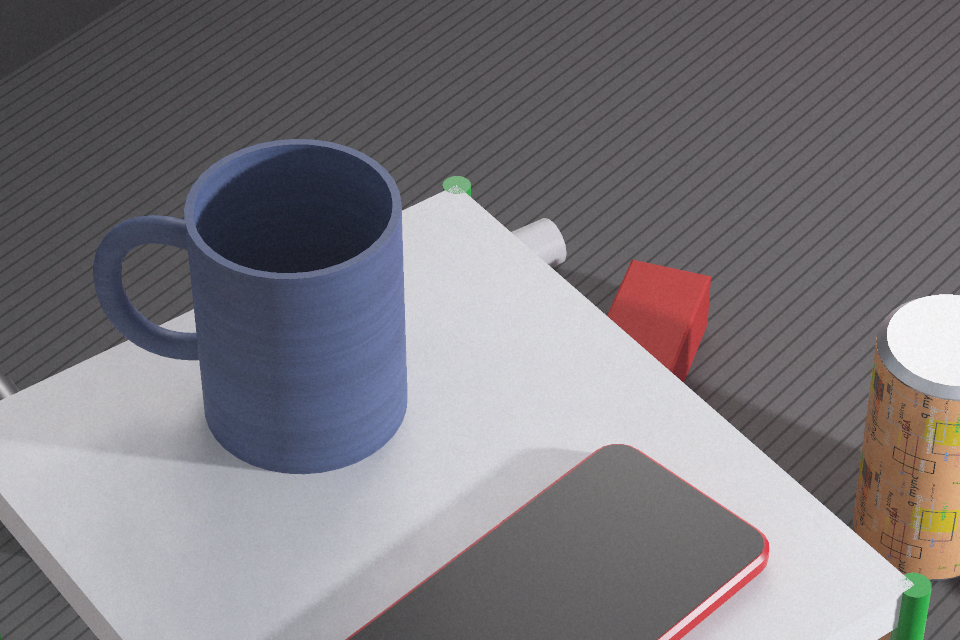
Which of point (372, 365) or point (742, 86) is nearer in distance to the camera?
point (372, 365)

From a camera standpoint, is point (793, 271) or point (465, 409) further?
point (793, 271)

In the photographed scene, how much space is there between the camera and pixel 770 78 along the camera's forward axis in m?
1.488

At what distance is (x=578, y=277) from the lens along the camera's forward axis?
1.367m

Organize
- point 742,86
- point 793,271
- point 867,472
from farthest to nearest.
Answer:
point 742,86 → point 793,271 → point 867,472

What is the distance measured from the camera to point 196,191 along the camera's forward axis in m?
0.913

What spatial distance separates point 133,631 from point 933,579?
0.451 m

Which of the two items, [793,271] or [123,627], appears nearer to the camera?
[123,627]

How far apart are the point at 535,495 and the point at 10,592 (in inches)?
14.41

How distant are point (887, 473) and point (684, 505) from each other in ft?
0.922

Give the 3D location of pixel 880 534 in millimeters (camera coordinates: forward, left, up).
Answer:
(1204, -180, -96)

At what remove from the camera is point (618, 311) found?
1.296 meters

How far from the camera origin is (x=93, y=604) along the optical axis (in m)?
0.898

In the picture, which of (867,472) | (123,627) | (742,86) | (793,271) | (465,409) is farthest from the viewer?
(742,86)

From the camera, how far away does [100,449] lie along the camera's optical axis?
3.122 feet

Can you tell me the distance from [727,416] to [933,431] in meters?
0.164

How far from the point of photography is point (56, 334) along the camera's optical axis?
133.7cm

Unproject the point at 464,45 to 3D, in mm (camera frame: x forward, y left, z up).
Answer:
(1512, 9, 155)

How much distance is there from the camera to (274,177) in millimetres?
940

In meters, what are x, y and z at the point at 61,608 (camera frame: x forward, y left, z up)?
(1.204, 0.188, -0.130)

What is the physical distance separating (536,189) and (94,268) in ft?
1.682

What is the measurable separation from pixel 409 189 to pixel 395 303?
19.83 inches

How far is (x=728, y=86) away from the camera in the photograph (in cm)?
148.3
